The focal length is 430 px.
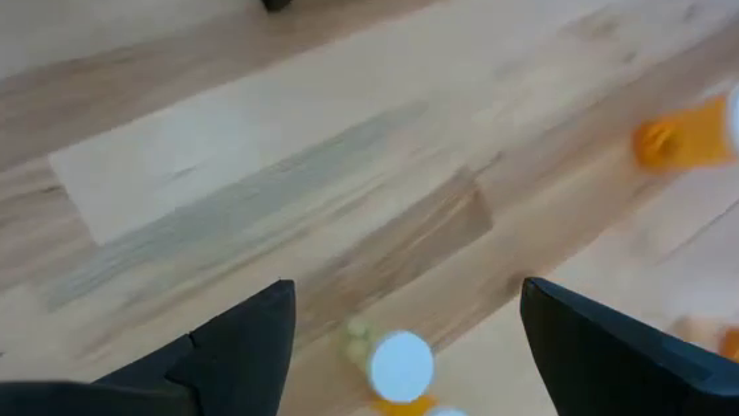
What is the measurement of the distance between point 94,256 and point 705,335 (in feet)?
1.291

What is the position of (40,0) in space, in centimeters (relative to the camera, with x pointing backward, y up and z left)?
(-17.9, 8.6, 13.6)

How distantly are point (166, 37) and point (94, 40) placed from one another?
0.029 metres

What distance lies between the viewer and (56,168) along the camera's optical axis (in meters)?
0.177

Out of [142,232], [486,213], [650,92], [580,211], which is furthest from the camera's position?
[650,92]

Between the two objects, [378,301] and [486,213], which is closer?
[378,301]

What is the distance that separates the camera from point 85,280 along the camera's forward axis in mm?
178

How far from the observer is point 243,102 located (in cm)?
20.6

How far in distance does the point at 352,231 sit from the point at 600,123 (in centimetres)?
18.7

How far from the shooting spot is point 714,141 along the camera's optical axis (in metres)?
0.248

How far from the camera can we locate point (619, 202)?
0.287m

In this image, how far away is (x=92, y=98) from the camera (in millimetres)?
183

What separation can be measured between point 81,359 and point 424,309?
161 mm

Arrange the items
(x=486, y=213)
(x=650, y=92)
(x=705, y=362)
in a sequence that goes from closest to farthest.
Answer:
(x=705, y=362), (x=486, y=213), (x=650, y=92)

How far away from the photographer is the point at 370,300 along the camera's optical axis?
0.222 meters

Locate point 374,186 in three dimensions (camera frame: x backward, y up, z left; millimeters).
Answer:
(-226, 11, -2)

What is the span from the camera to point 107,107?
185 millimetres

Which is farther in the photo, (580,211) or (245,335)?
(580,211)

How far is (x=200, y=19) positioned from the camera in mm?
201

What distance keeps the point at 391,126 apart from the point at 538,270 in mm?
126

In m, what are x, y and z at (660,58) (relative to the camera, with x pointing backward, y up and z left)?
(-0.309, 0.107, -0.208)

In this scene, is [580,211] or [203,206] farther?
[580,211]

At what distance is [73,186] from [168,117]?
0.049 m
